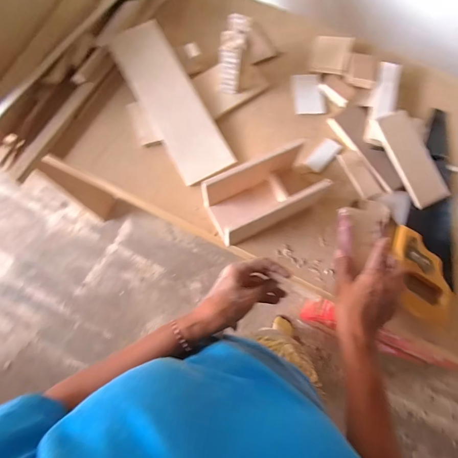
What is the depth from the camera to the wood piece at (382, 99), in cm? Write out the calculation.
Edges: (389, 62), (375, 146)
Actual span across the line of sight ≈ 16.2 cm
Span in the image = √((389 − 375)² + (146 − 62)²) = 85 px
Focal length ≈ 290 px
Depth = focal length × actual span / span in the image = 290 × 16.2 / 85 = 55.3 cm
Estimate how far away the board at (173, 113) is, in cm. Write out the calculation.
Edges: (128, 28), (214, 175)
Actual span across the line of sight ≈ 32.3 cm
Span in the image = √((214 − 128)² + (175 − 28)²) = 170 px
Depth = focal length × actual span / span in the image = 290 × 32.3 / 170 = 55.1 cm
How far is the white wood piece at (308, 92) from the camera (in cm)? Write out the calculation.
Edges: (308, 74), (308, 114)
Actual span across the line of sight ≈ 8.2 cm
Span in the image = 114 − 74 = 40 px
Depth = focal length × actual span / span in the image = 290 × 8.2 / 40 = 59.5 cm
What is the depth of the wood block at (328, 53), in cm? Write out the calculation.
Edges: (310, 55), (351, 55)
Actual span across the line of sight ≈ 8.4 cm
Span in the image = 351 − 310 = 41 px
Depth = focal length × actual span / span in the image = 290 × 8.4 / 41 = 59.4 cm
